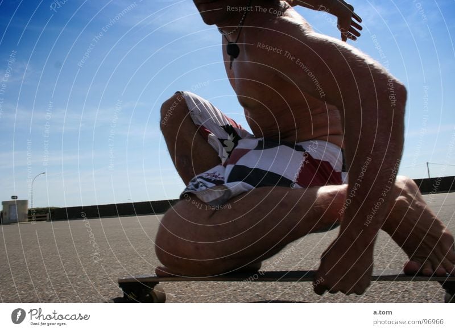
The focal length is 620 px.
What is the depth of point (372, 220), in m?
1.246
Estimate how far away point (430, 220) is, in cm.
148.7
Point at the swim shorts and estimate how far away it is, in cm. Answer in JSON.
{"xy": [257, 158], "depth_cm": 155.2}
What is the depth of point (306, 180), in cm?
155.1
